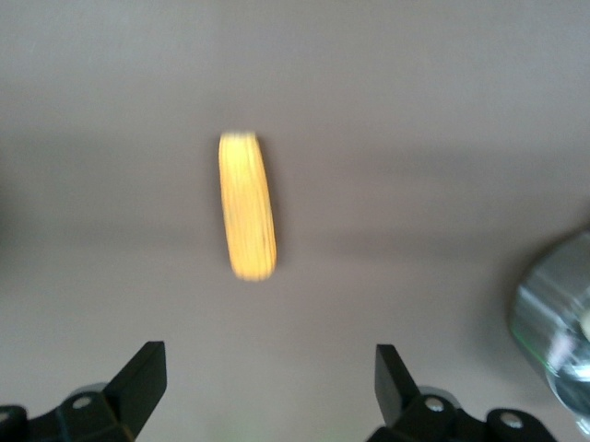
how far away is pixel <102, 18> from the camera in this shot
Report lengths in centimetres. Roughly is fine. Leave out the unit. 33
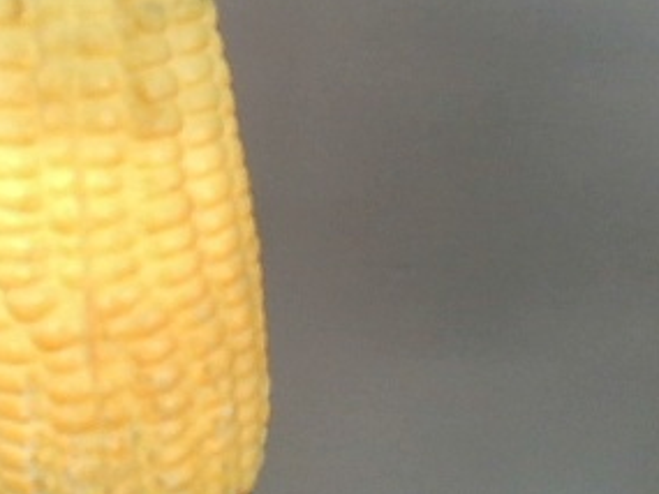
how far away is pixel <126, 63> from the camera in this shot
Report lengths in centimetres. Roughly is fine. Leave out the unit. 10
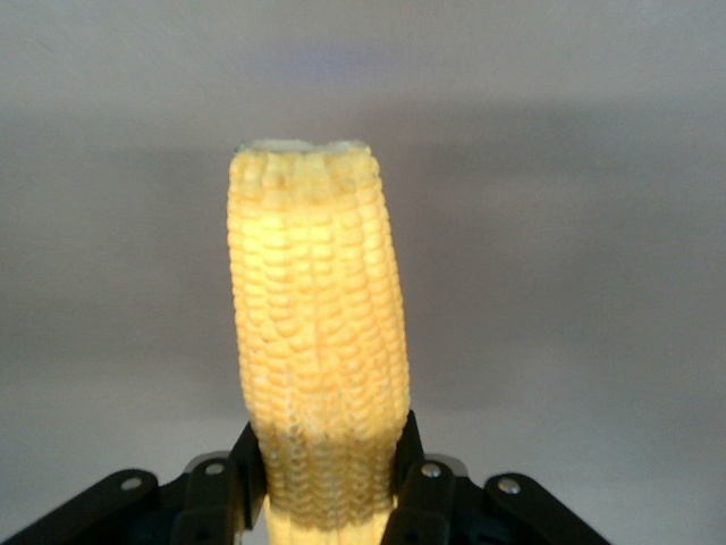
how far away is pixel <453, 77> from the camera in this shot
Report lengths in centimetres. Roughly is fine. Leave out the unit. 19
